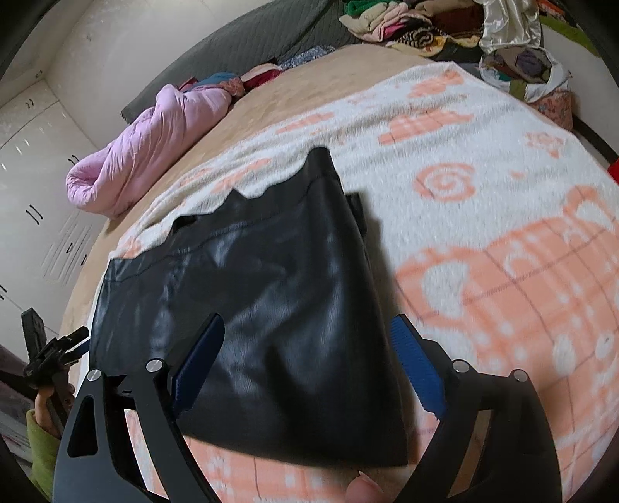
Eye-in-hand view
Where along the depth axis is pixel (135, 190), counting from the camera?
0.819 metres
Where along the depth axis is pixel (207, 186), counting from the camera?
0.453 metres
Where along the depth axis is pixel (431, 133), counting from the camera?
0.250 metres
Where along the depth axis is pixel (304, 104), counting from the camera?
0.539 metres
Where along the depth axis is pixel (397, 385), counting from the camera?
0.117 metres
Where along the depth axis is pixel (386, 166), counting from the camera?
0.251 metres
